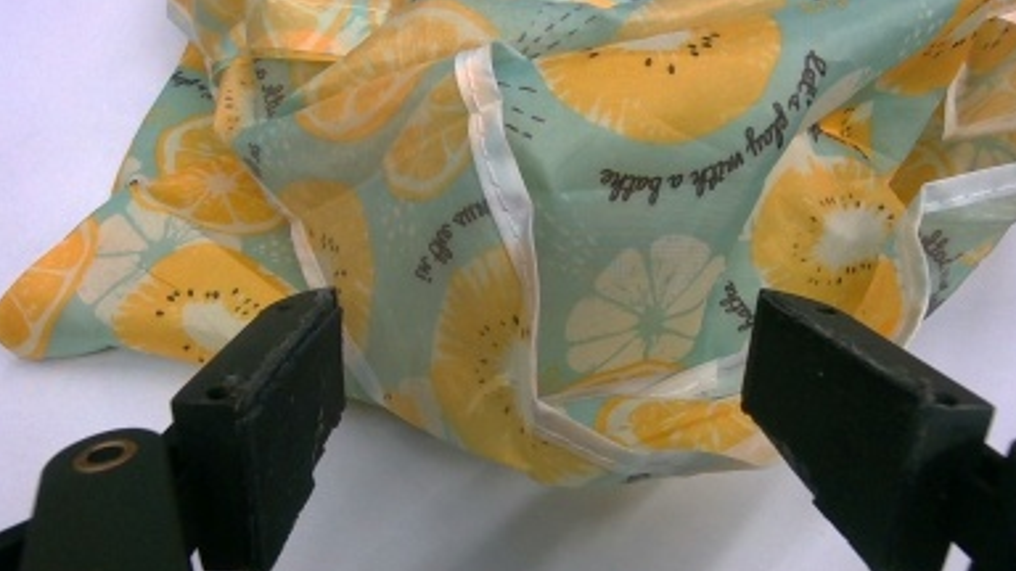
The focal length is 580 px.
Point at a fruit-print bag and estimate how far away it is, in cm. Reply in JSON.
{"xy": [546, 154], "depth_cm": 10.8}
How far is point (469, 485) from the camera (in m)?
0.14
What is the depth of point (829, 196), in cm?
14.6
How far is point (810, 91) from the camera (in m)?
0.11
